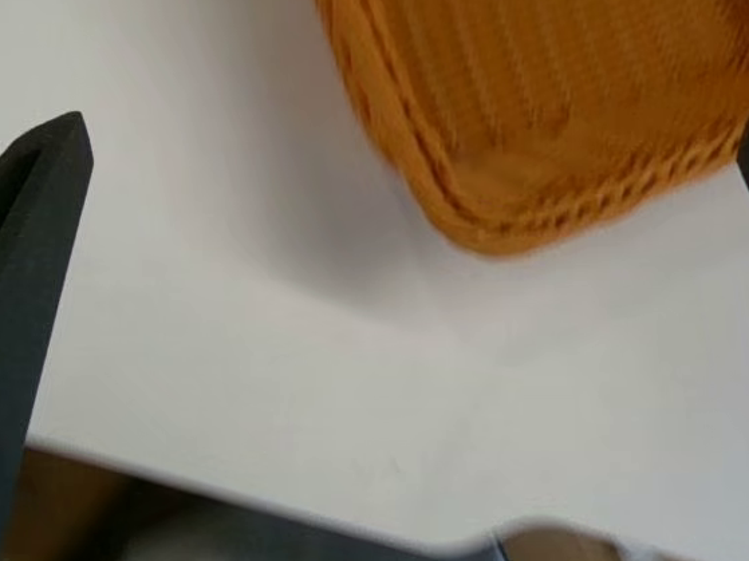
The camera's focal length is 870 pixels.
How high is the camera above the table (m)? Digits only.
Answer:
0.329
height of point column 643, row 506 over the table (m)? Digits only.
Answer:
0.000
